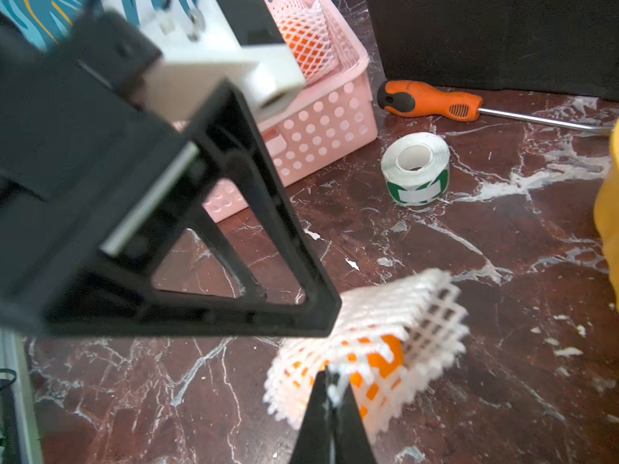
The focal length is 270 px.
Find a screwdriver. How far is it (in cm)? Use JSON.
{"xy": [411, 99], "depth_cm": 25.8}
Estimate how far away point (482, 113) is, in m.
0.246
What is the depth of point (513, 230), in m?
0.191
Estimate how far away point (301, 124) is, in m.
0.239
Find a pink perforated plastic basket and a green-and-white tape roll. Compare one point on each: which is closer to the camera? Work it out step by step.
Pink perforated plastic basket: pixel (327, 123), depth ≈ 24.7 cm
Green-and-white tape roll: pixel (416, 158), depth ≈ 22.3 cm
Depths: 22.3 < 24.7
Answer: green-and-white tape roll
